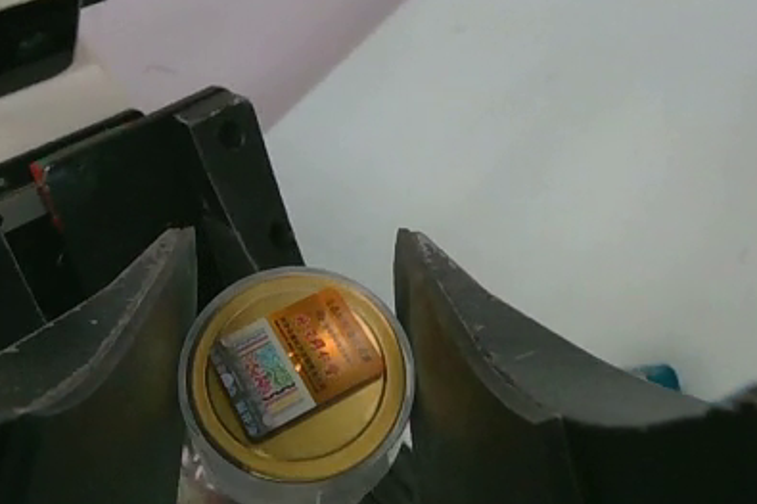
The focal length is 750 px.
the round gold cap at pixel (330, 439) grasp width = 3.5 cm.
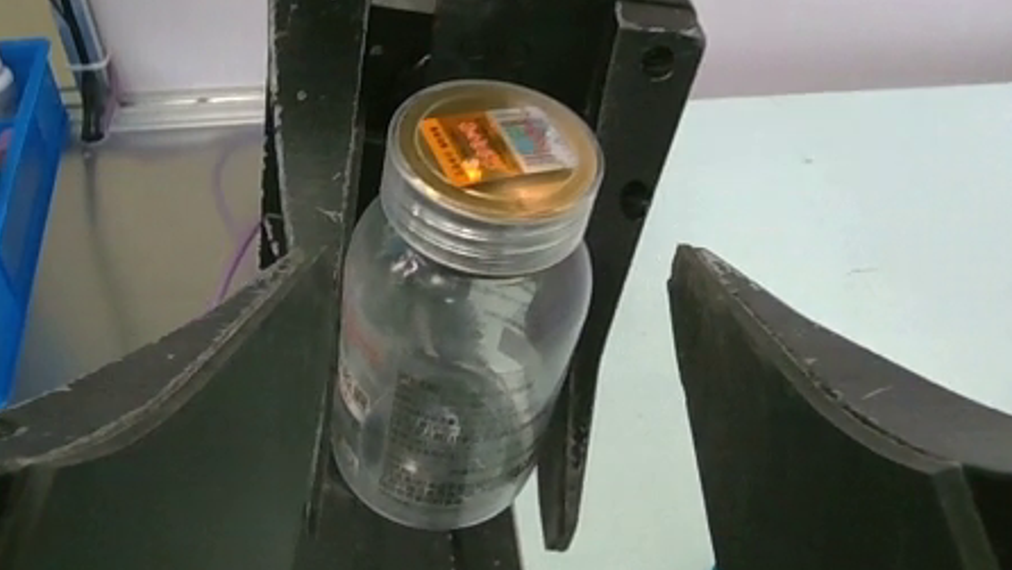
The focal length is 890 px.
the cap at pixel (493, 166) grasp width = 3.7 cm.
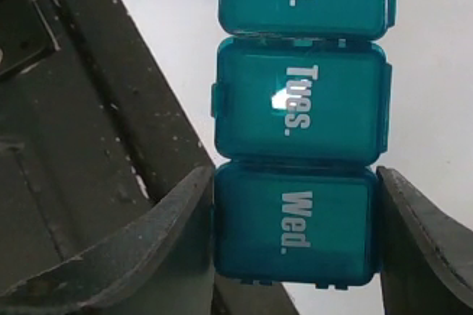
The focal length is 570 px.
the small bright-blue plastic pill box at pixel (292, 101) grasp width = 4.1 cm.
